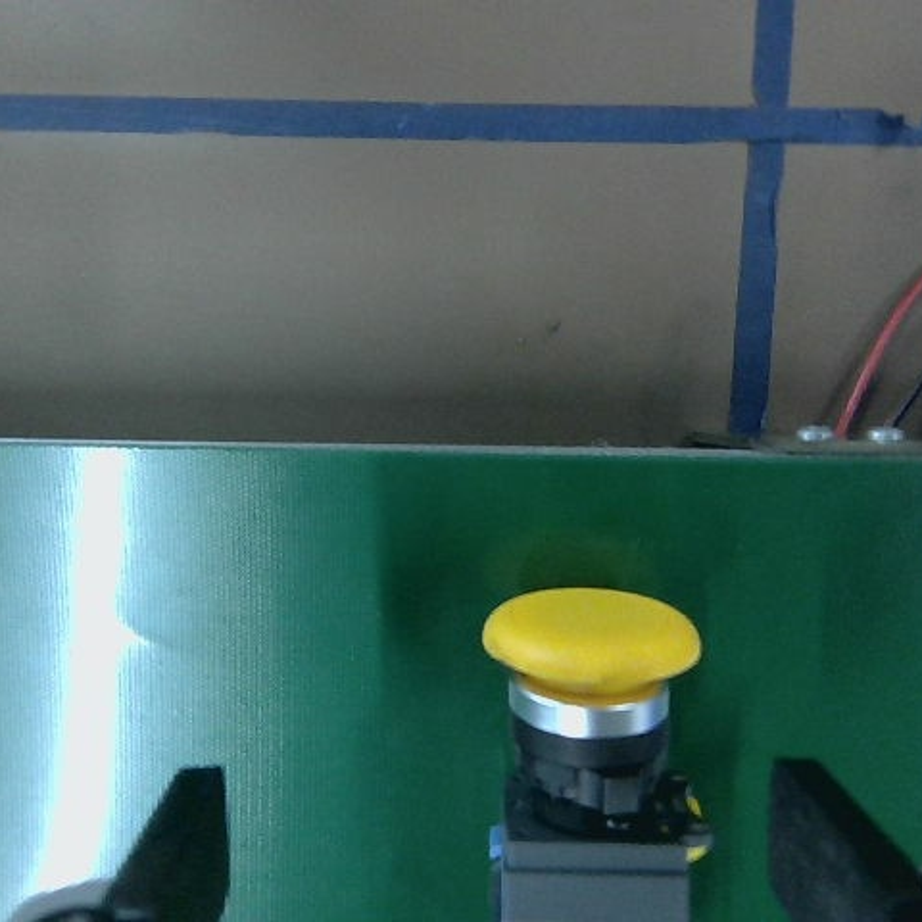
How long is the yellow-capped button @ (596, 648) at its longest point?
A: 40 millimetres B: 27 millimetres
A
